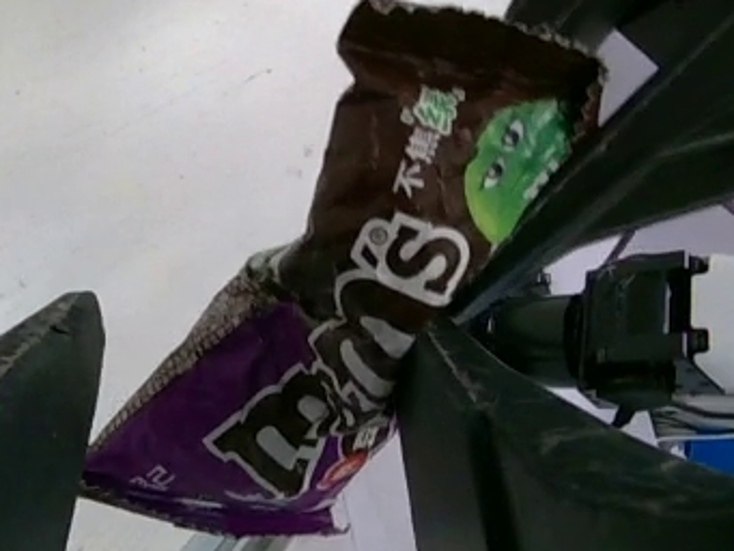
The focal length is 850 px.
Query: Say how far the spot at pixel (x=414, y=476) is from the brown-and-purple glossy candy packet at (x=377, y=311). (Unit: mm)
Result: 27
Query: Find the depth of the brown-and-purple glossy candy packet at (x=377, y=311). (Unit: mm)
Result: 128
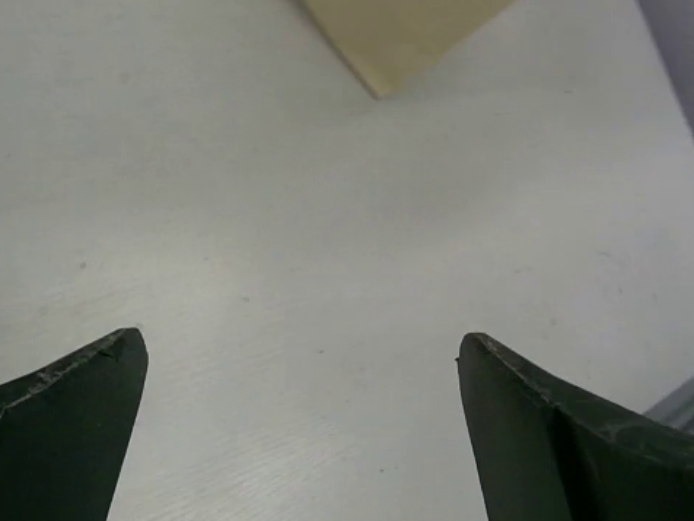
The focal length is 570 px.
Query: Say how far the spot at pixel (x=98, y=111) is from the spot at pixel (x=681, y=26). (Unit: mm)
Result: 671
Query: Find the depth of the spot at pixel (x=372, y=213). (Unit: mm)
Result: 411
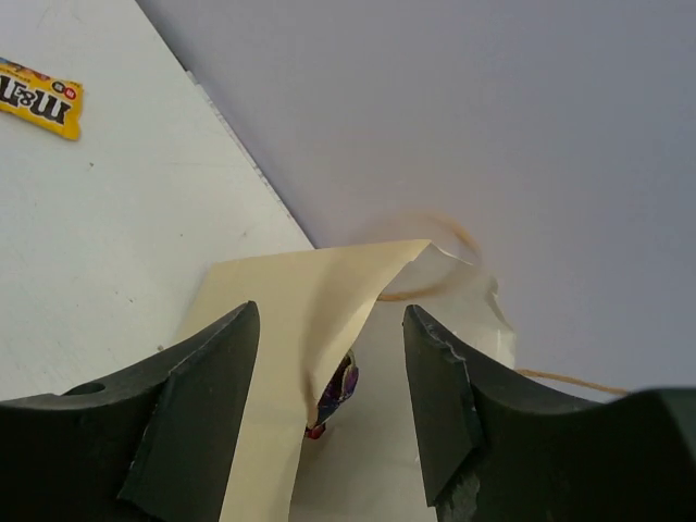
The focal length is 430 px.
Query: Say how far the spot at pixel (x=371, y=19) is from the spot at pixel (x=425, y=169). (Unit: mm)
Result: 139
Query: Find the depth of the spot at pixel (x=505, y=438). (Unit: mm)
Result: 58
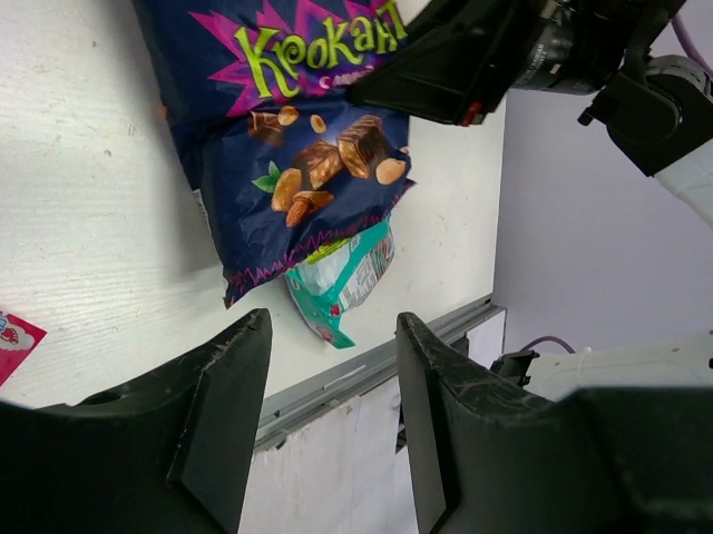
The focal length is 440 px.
Query: Say how far the chip bag at (x=289, y=122) is from the spot at pixel (x=218, y=367). (Unit: mm)
Result: 202
Query: Find the depth of the chip bag at (x=289, y=122). (Unit: mm)
Result: 263
